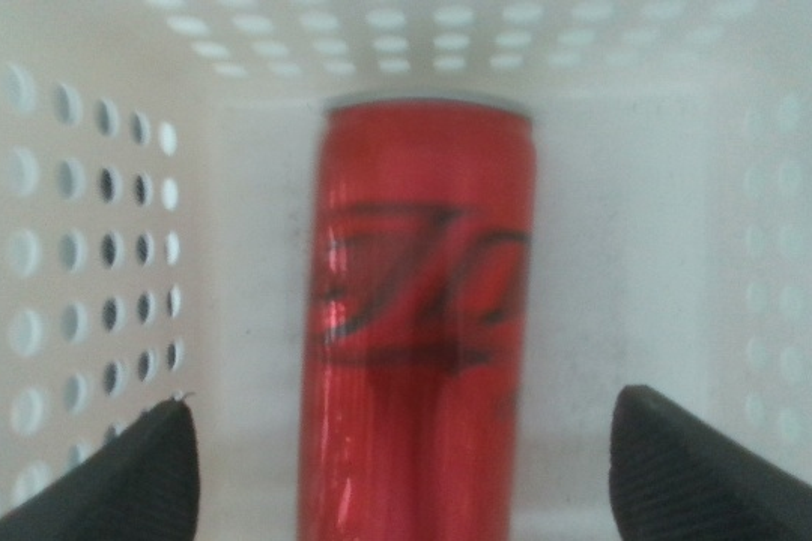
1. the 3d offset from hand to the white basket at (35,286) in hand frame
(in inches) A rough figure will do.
3 in to the left, 1 in up, 1 in forward
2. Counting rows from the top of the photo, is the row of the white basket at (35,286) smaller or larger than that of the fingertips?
smaller
